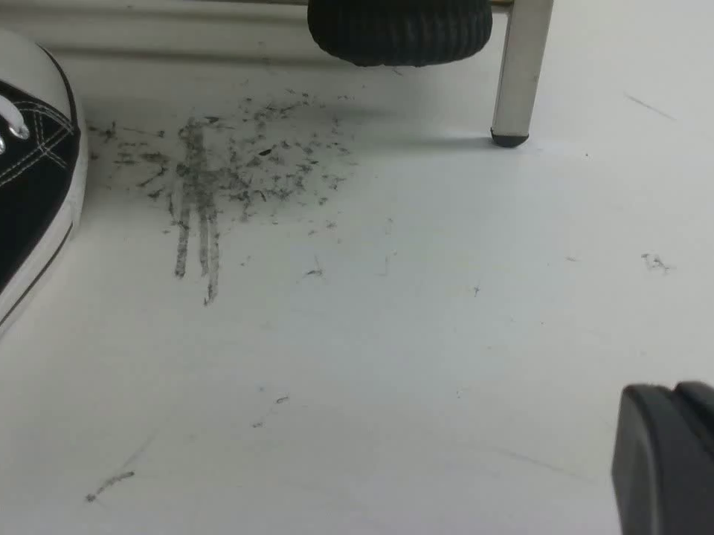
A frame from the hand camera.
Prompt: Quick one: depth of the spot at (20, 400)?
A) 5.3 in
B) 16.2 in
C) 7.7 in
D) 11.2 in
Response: D

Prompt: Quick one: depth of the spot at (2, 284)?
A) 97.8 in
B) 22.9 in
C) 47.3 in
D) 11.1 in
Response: D

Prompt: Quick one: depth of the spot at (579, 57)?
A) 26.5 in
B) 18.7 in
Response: B

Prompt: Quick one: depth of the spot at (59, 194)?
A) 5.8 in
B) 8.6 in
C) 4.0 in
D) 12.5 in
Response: D

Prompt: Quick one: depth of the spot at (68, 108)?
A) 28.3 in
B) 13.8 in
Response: B

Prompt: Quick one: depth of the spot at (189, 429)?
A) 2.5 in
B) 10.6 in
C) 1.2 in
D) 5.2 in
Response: B

